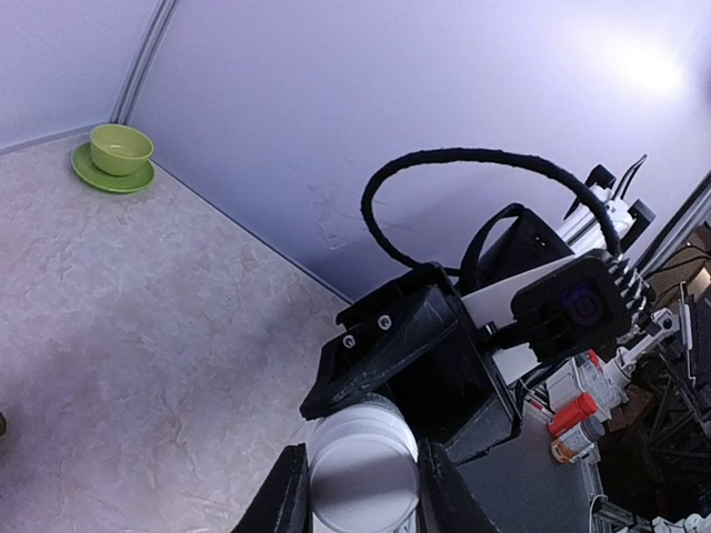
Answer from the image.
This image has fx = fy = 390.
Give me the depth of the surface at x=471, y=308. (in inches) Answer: 7.6 in.
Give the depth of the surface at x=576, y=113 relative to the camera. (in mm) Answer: 541 mm.
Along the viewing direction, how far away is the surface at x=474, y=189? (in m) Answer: 0.634 m.
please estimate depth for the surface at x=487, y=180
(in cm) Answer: 62.3 cm.
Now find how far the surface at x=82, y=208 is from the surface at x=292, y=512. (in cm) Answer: 56.0 cm.
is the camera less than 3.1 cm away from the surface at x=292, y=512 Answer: Nope.
